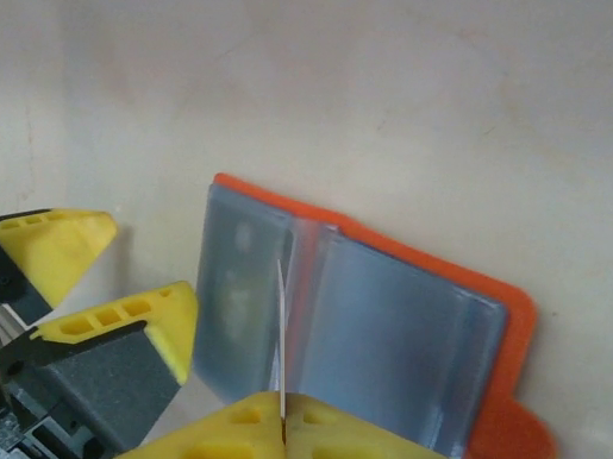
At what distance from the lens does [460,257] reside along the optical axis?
5.60 inches

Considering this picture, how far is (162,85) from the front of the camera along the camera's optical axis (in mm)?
241

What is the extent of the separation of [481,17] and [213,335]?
0.565 feet

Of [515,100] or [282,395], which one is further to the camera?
[515,100]

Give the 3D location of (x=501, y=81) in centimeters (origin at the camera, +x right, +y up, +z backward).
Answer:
(5.2, 4.0, -13.0)

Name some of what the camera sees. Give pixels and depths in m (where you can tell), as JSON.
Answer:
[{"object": "pale see-through credit card", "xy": [280, 327]}, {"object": "pocket", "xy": [238, 309], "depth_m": 0.210}, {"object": "orange folding card holder", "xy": [411, 322], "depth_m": 0.148}]

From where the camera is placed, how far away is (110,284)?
308 mm

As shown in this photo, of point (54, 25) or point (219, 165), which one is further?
point (54, 25)

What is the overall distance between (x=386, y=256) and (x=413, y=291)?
14mm

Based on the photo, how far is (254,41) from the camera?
19.2 centimetres

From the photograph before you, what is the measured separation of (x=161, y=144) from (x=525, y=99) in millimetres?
181

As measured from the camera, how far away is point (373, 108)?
15.8 cm

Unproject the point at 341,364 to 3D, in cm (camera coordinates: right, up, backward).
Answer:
(1.2, -4.9, -16.9)

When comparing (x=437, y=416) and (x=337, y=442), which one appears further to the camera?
(x=437, y=416)

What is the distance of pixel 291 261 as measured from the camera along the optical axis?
181 mm

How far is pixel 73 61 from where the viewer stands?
1.031 feet

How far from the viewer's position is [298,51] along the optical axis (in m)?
0.177
